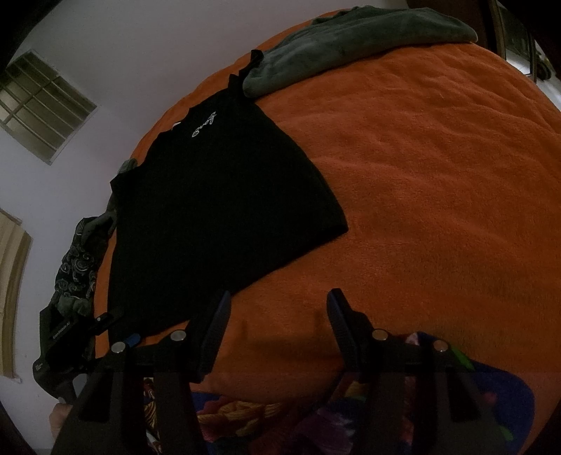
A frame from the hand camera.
Based on this photo, what's the distance between the spot at pixel (362, 122) and the spot at pixel (406, 303)? (Unit: cm) Roughly is fine. Don't use digits. Twenty-two centimetres
Camera distance of the spot at pixel (379, 93)? (Unit: cm) Roughly is fine. Don't use digits. Twenty-four centimetres
How far from the camera would you say the spot at pixel (352, 339) is? (Unit: cm) Roughly is fine. Don't use digits. Eight centimetres
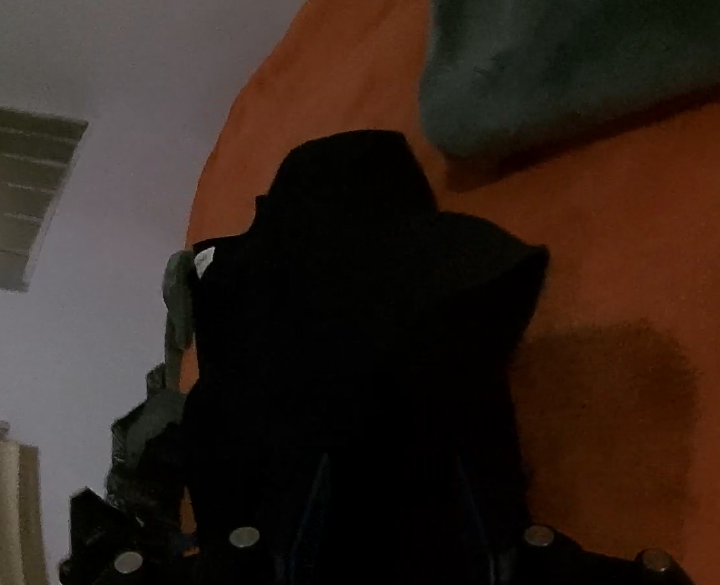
Based on this photo, what's the distance between the spot at pixel (642, 370) and the spot at pixel (655, 223)? (Unit: cm) Roughly is fine. Don't use digits. Six centimetres
Camera distance of the spot at pixel (603, 53)? (Unit: cm) Roughly is fine. Don't use digits. Twelve centimetres
How far from the camera would you say the spot at pixel (123, 294) is? (Unit: cm) Roughly is fine. Don't use digits. Ninety-four centimetres
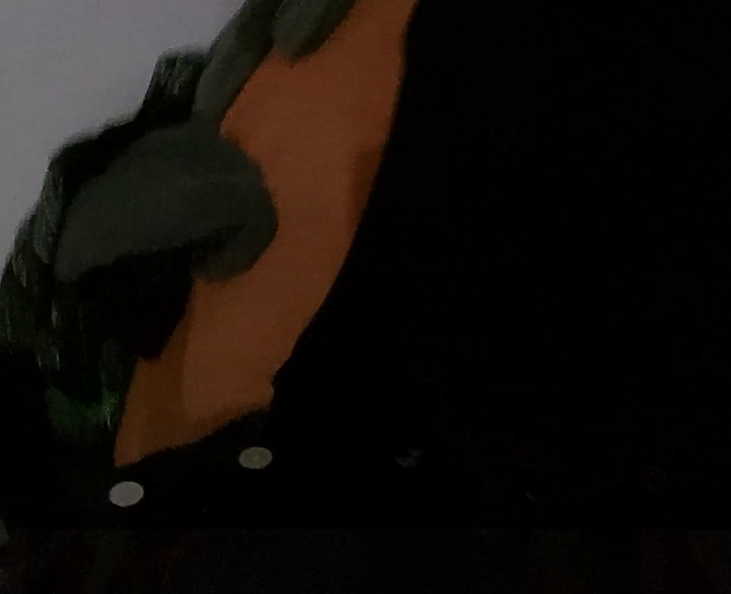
Based on this photo, what's the distance between the spot at pixel (1, 159) and the spot at pixel (58, 84)? (Unit: cm) Roughly is fine. Don't use digits. Thirteen centimetres
Camera distance of the spot at pixel (91, 22)? (Unit: cm) Roughly is fine. Don't use digits. Thirty-nine centimetres
How far from the camera would you say the spot at pixel (98, 67) is? (Unit: cm) Roughly is fine. Don't use digits. Forty-two centimetres
